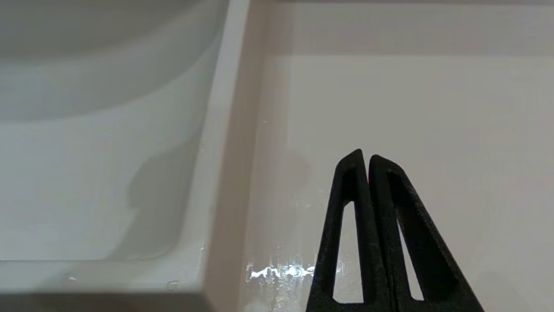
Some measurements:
Q1. what's the gap in depth from point column 495, row 250 to point column 217, row 71
A1. 2.0in

Q2. what is distance of point column 386, row 113 to the camera
A2. 12.5in

Q3. Based on this photo, what's the distance between point column 386, row 113 and point column 142, row 13?
A3. 10.1in

Q4. the camera and point column 392, row 105 more than 20in apart? Yes or no?
A4. no

Q5. How far off is point column 527, row 72 from whoever took this picture?
A5. 12.9in

